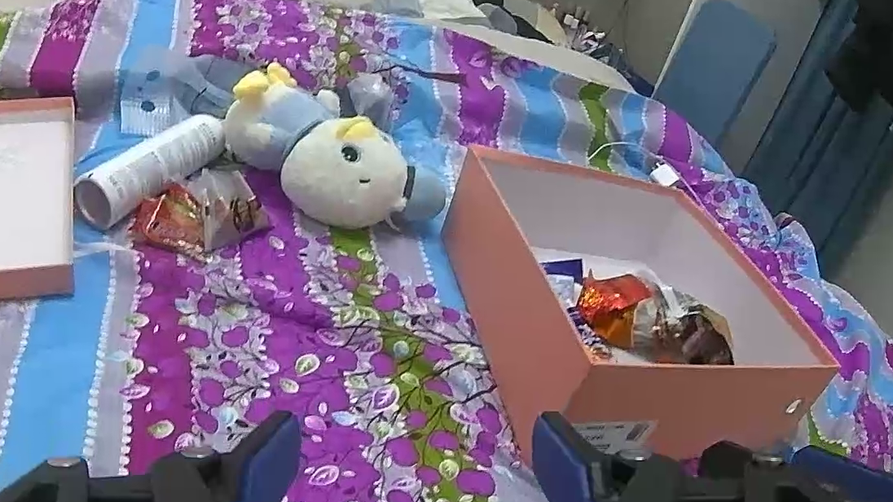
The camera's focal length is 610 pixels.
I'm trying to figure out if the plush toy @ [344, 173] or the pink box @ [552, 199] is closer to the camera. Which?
I'd say the plush toy.
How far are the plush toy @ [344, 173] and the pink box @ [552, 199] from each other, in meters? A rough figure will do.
Approximately 0.26 meters.
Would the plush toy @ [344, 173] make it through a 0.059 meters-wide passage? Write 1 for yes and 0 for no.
0
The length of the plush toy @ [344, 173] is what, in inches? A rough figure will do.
Somewhere around 10 inches.
